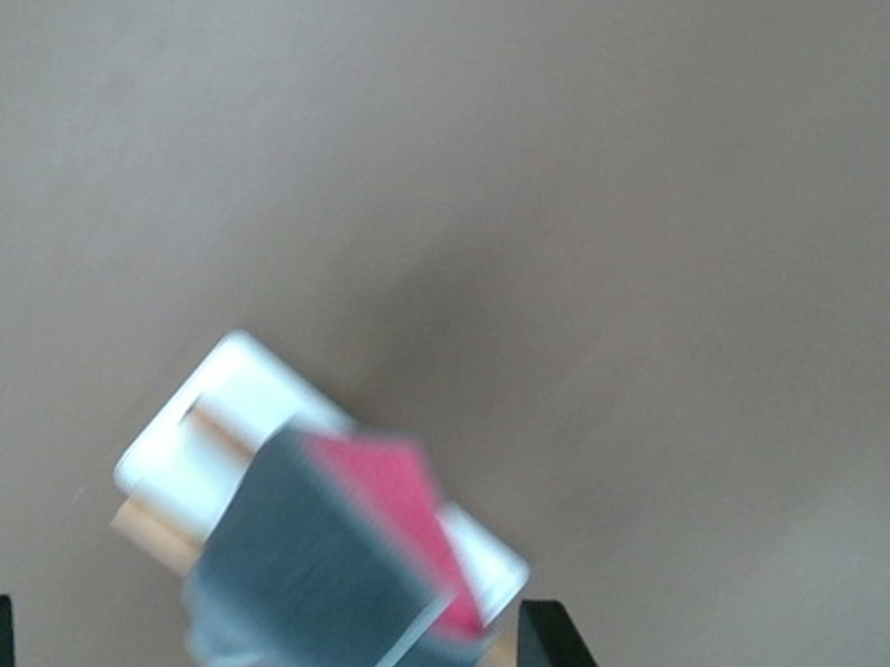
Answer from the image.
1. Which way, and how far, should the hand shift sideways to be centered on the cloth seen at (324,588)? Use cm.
right: 1.0
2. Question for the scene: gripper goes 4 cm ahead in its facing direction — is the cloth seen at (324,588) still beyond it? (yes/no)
yes
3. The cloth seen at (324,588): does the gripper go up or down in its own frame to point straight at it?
down
